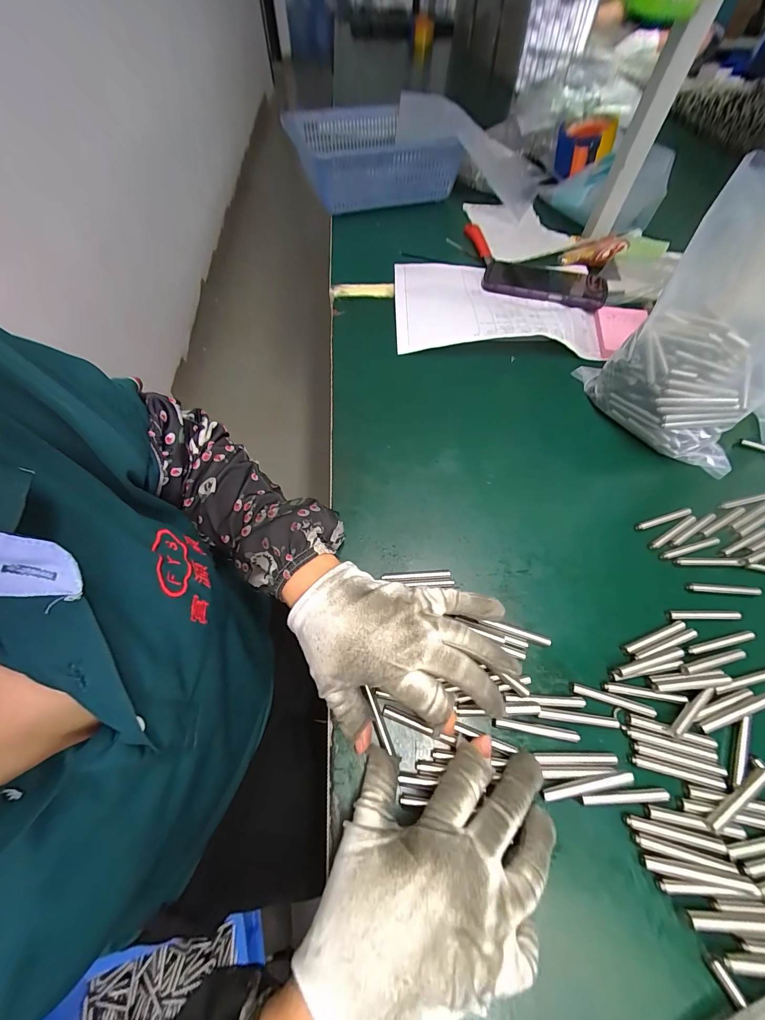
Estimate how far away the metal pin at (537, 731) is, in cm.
25.3
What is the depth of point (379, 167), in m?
0.63
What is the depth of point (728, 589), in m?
0.30
